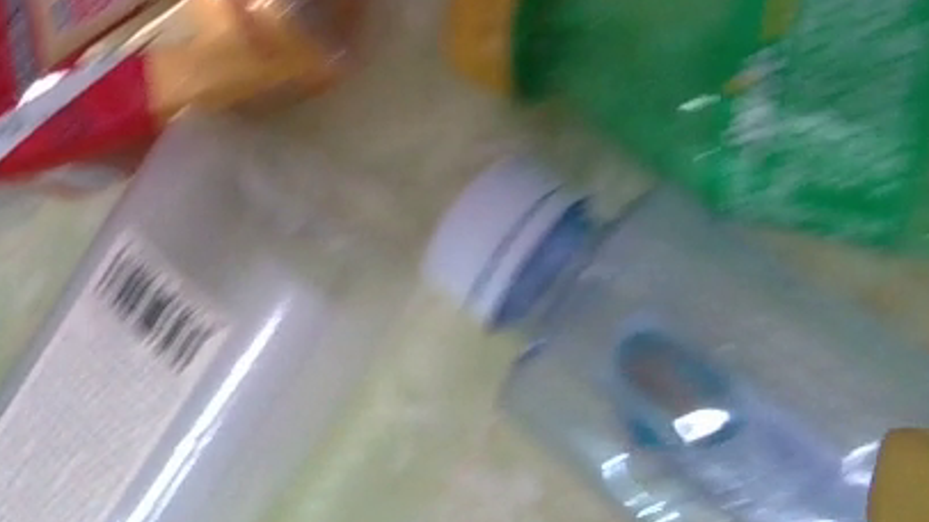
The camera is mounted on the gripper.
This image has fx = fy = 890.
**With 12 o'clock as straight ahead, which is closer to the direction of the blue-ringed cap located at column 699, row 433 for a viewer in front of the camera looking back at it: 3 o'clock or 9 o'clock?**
9 o'clock

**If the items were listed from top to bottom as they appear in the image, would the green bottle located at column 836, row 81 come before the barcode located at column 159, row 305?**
yes

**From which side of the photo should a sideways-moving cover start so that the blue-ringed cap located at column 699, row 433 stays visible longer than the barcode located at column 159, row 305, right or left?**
left

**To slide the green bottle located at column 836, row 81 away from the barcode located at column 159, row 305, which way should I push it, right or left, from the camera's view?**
right

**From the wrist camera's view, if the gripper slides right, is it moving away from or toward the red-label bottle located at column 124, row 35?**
away from

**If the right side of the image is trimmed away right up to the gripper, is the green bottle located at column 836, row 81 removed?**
yes

